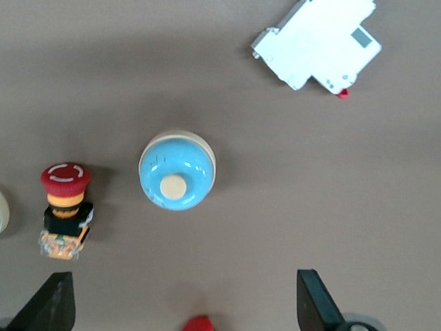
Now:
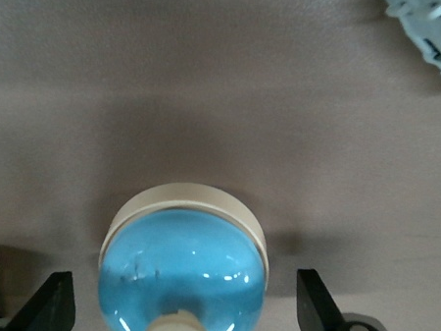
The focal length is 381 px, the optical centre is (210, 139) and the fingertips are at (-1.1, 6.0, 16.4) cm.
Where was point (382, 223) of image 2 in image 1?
[267, 146]
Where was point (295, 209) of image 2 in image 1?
[227, 140]
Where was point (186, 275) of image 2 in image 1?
[178, 162]
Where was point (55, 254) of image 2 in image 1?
[117, 169]
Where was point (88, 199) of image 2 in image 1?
[133, 140]
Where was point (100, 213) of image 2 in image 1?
[139, 146]
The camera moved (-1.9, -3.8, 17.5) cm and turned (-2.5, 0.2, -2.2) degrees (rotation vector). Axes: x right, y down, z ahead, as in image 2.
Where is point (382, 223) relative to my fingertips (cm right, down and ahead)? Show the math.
In image 1: (267, 146)
Lens distortion: small
With the camera's turn undone = (267, 146) rotated by (2.5, -0.2, 2.2) degrees = (266, 132)
Parallax in x = 266 - 382 = -116 px
Pixels from centre = 266 - 210 = 56 px
Depth = (focal length * move right - pixels from centre * move ahead) / parallax = (381 * (-1.9) - 56 * 17.5) / (-116) = (-723.9 - 980) / (-116) = -1703.9 / (-116) = 14.7 cm
Right of the camera = (x - centre x) * depth / focal length = (382 - 210) * 14.7 / 381 = 6.6 cm
Down from the camera = (y - centre y) * depth / focal length = (223 - 139) * 14.7 / 381 = 3.2 cm
From the fingertips = (right, down, depth) - fingertips = (6.6, 3.2, 14.7) - (-1.1, 6.0, 16.4) = (7.7, -2.8, -1.7) cm
If I closed now, would that point be between the fingertips? no
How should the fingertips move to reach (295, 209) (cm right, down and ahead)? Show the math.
In image 1: (227, 140)
Lens distortion: small
With the camera's turn undone = (227, 140) rotated by (2.5, -0.2, 2.2) degrees = (226, 124)
Parallax in y = 124 - 209 = -85 px
Pixels from centre = 124 - 139 = -15 px
Depth = (focal length * move down - pixels from centre * move ahead) / parallax = (381 * (-3.8) - (-15) * 17.5) / (-85) = (-1447.8 - (-262.5)) / (-85) = -1185.3 / (-85) = 13.9 cm
Right of the camera = (x - centre x) * depth / focal length = (295 - 210) * 13.9 / 381 = 3.1 cm
Down from the camera = (y - centre y) * depth / focal length = (209 - 139) * 13.9 / 381 = 2.6 cm
From the fingertips = (right, down, depth) - fingertips = (3.1, 2.6, 13.9) - (-1.1, 6.0, 16.4) = (4.2, -3.4, -2.5) cm
If I closed now, would that point be between the fingertips? no
